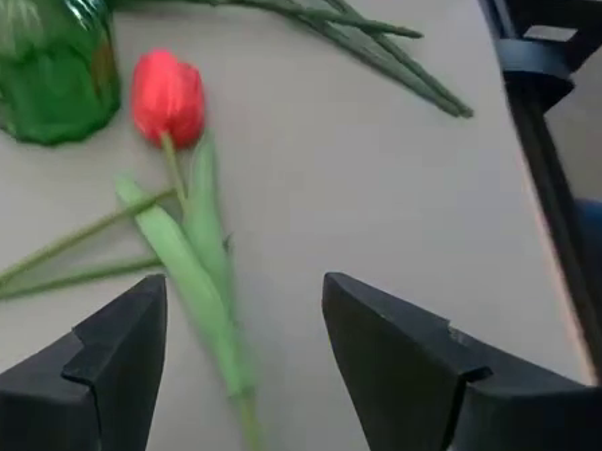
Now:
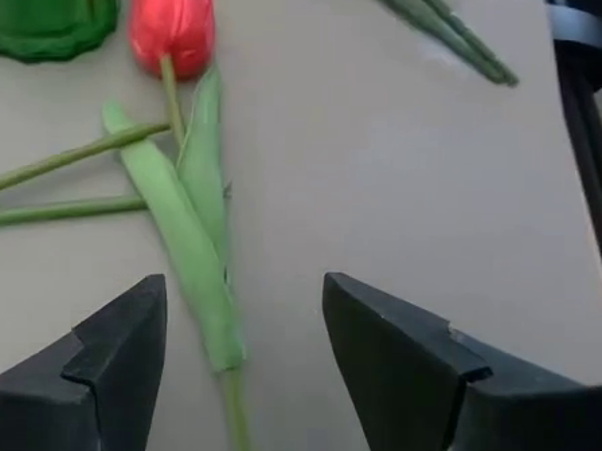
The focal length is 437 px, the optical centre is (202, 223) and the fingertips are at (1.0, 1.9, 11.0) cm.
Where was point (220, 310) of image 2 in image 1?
[230, 344]
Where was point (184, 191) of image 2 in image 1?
[190, 245]
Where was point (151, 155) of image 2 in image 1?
[160, 217]
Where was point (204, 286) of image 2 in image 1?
[214, 324]
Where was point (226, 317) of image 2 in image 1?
[236, 349]
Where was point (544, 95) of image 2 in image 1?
[498, 123]
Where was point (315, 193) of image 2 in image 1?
[305, 234]
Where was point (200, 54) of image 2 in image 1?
[194, 126]
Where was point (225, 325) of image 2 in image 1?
[235, 356]
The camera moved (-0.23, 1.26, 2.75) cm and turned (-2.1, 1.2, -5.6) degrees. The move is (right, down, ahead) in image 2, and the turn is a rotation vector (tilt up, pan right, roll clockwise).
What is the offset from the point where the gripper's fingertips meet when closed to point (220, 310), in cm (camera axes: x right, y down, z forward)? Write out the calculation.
In image 1: (230, 344)
Lens distortion: small
Corrected for the turn = (230, 344) rotated by (2.1, -1.2, 5.6) degrees = (210, 329)
Disparity in y = 329 - 310 = 19 px
Pixels from centre = 329 - 223 = 106 px
Depth = (focal length * move down - pixels from centre * move ahead) / disparity = (437 * 1.26 - 106 * 2.75) / 19 = (550.62 - 291.5) / 19 = 259.12 / 19 = 13.6 cm
Right of the camera = (x - centre x) * depth / focal length = (220 - 202) * 13.6 / 437 = 0.6 cm
Down from the camera = (y - centre y) * depth / focal length = (310 - 223) * 13.6 / 437 = 2.7 cm
From the fingertips = (right, down, depth) - fingertips = (0.6, 2.7, 13.6) - (1.0, 1.9, 11.0) = (-0.4, 0.8, 2.6) cm
Between the fingers? no
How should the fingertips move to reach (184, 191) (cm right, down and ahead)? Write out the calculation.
In image 1: (190, 245)
Lens distortion: small
Corrected for the turn = (190, 245) rotated by (2.1, -1.2, 5.6) degrees = (180, 227)
Disparity in y = 227 - 191 = 36 px
Pixels from centre = 227 - 223 = 4 px
Depth = (focal length * move down - pixels from centre * move ahead) / disparity = (437 * 1.26 - 4 * 2.75) / 36 = (550.62 - 11) / 36 = 539.62 / 36 = 15.0 cm
Right of the camera = (x - centre x) * depth / focal length = (184 - 202) * 15.0 / 437 = -0.6 cm
Down from the camera = (y - centre y) * depth / focal length = (191 - 223) * 15.0 / 437 = -1.1 cm
From the fingertips = (right, down, depth) - fingertips = (-0.6, -1.1, 15.0) - (1.0, 1.9, 11.0) = (-1.6, -3.0, 4.0) cm
Between the fingers? no
